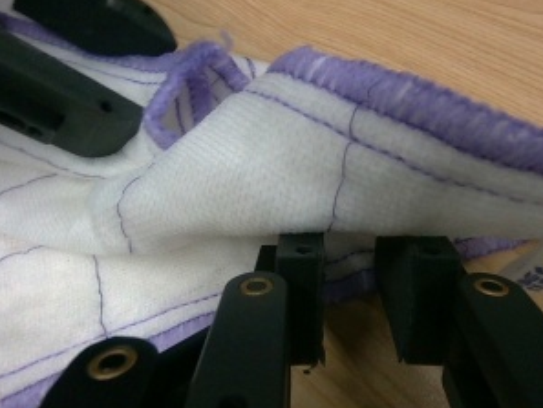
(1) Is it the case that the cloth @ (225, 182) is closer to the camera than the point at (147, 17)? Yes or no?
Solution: yes
